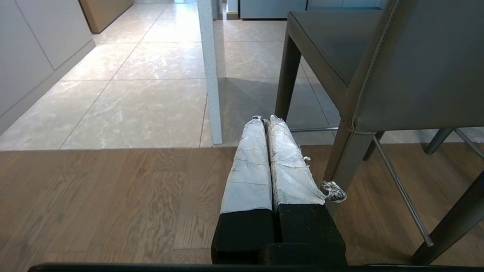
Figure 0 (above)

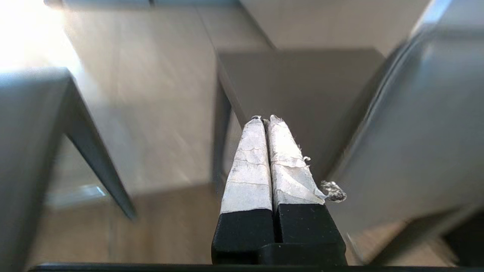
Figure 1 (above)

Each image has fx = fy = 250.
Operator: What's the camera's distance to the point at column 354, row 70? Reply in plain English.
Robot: Roughly 53.1 cm.
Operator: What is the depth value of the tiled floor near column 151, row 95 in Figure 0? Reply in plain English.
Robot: Somewhere near 135.1 cm.
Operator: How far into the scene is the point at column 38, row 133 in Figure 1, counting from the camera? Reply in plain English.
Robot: It's 32.1 cm away.
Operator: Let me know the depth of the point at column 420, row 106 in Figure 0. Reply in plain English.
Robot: That's 31.4 cm.
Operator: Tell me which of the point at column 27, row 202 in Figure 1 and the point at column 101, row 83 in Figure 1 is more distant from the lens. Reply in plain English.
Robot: I think the point at column 101, row 83 in Figure 1.
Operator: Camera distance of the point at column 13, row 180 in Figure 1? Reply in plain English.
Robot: Around 27.4 cm.
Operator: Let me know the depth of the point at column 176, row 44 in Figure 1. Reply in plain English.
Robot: I'd say 161.1 cm.
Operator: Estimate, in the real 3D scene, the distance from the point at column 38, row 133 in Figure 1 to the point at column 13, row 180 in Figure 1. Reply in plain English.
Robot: Best guess: 7.3 cm.
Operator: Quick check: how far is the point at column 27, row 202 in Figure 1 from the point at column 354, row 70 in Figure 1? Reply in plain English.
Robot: My estimate is 58.5 cm.
